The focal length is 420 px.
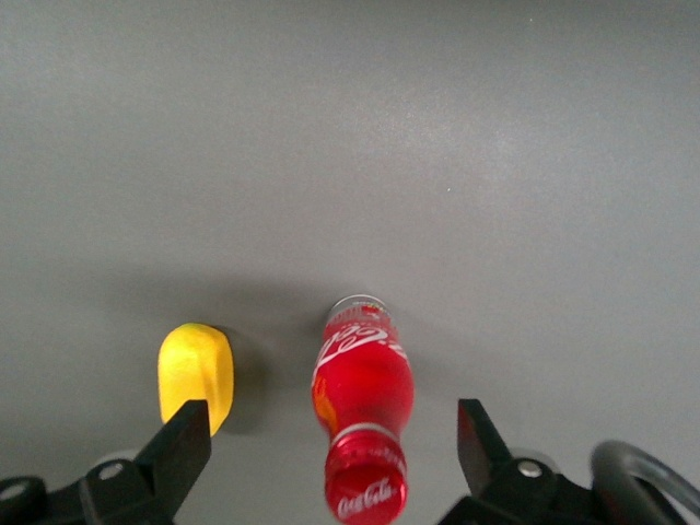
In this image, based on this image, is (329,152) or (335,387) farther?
(329,152)

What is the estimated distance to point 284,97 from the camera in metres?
0.288

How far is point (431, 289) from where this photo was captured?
0.307 m

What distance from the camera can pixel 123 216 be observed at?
11.66 inches

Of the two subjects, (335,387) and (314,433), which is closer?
(335,387)

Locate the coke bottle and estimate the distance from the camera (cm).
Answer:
(364,406), 15.9 cm

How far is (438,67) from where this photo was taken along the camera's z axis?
0.941 ft

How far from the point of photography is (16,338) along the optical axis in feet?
1.006

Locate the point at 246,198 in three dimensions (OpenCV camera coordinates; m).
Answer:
(-0.076, -0.045, 0.296)

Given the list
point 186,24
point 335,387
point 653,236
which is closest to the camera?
point 335,387

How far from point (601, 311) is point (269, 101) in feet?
0.932

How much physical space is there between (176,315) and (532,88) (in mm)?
299

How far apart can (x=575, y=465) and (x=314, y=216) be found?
281 mm

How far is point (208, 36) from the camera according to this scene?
0.281 meters

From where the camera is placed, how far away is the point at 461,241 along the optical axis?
0.995 ft

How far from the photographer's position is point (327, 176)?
0.969 feet

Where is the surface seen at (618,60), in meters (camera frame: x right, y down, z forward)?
(0.182, -0.140, 0.288)

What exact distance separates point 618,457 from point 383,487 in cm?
28.4
